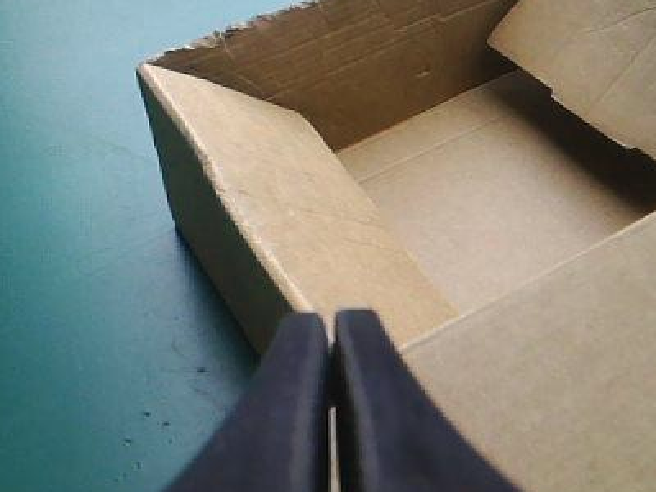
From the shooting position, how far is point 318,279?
0.959 ft

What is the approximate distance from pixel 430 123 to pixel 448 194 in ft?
0.204

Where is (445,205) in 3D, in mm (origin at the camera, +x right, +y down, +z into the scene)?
(63, -22, 437)

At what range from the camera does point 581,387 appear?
0.832ft

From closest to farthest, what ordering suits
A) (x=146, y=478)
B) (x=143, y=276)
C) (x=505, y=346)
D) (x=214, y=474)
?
(x=214, y=474) → (x=505, y=346) → (x=146, y=478) → (x=143, y=276)

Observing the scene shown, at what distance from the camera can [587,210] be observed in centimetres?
42.9

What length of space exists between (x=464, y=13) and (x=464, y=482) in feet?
1.402

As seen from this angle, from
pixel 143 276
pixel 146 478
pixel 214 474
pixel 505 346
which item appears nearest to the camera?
pixel 214 474

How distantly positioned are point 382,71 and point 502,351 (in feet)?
0.778

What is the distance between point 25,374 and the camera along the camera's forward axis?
381 millimetres

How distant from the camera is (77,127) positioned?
50.3cm

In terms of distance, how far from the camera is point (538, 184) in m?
0.445

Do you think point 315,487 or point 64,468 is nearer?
point 315,487

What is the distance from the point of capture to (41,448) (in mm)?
355

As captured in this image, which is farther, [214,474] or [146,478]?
[146,478]

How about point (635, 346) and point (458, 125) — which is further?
point (458, 125)

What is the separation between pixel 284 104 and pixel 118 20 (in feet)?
0.735

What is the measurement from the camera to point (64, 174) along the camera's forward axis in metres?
0.473

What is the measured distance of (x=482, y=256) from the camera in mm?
411

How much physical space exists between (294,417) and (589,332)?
0.199 meters

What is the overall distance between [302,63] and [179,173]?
0.101 metres

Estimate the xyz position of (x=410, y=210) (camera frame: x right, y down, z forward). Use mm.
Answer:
(44, -19, 436)

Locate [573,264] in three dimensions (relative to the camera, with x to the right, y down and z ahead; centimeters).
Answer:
(8.5, 0.6, 28.6)
